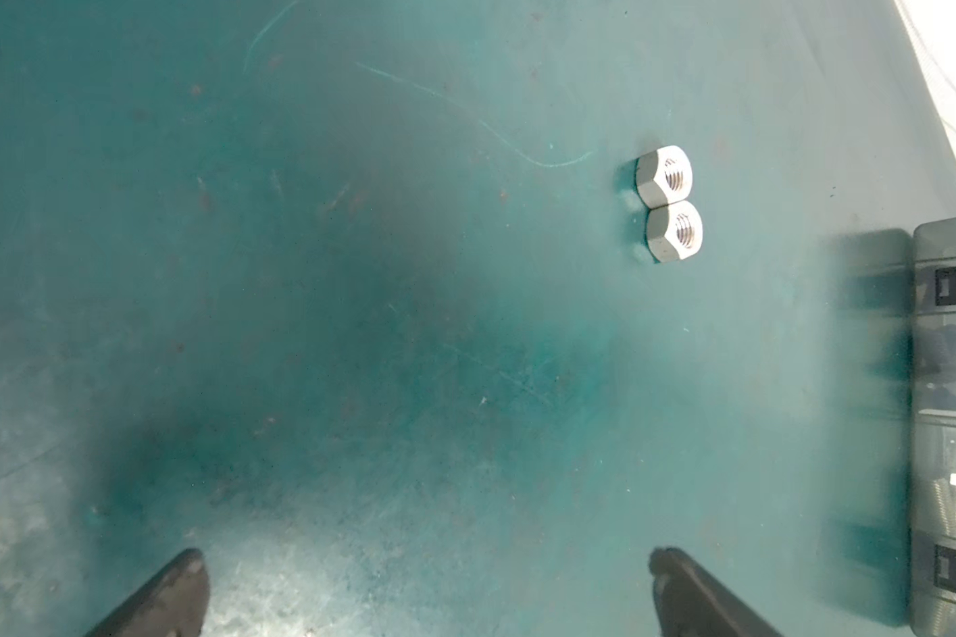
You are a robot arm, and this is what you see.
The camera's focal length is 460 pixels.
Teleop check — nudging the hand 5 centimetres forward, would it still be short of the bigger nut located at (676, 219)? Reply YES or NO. YES
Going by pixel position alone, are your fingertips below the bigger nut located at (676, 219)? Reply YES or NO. YES
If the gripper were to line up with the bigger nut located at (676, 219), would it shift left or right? right
